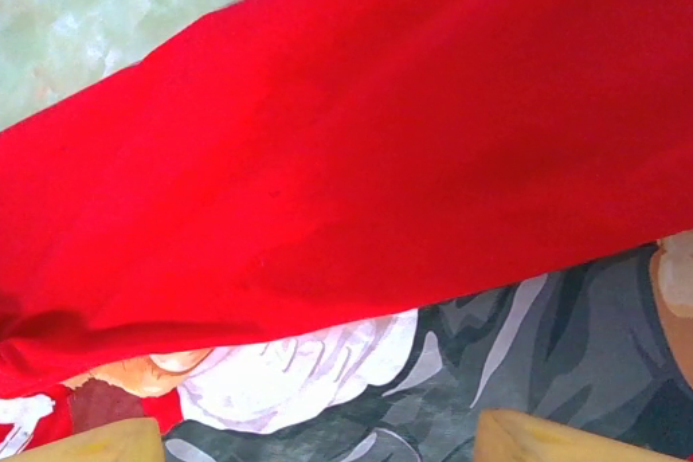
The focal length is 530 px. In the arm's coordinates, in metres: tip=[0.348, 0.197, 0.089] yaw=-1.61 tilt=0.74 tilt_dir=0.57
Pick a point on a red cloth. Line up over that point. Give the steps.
Red cloth: at (485, 102)
Where the gripper would land: (431, 386)
Gap right in the picture ≈ 0.023 m
Gap up in the picture ≈ 0.082 m
Picture right, in the arm's axes = (cos(yaw), sin(yaw)) = (cos(-1.61), sin(-1.61)) = (-0.039, -0.999)
Picture up, in the arm's axes = (-sin(yaw), cos(yaw)) = (0.999, -0.039)
Move = gap right × picture right + gap up × picture up = 0.023 × (-0.039, -0.999) + 0.082 × (0.999, -0.039) = (0.081, -0.026) m
New position = tip + move = (0.348, 0.197) + (0.081, -0.026) = (0.429, 0.171) m
Distance to move = √(0.081² + (-0.026)²) = 0.085 m
Lined up before moving (within 0.02 m)? 0.085 ≥ 0.02, so no
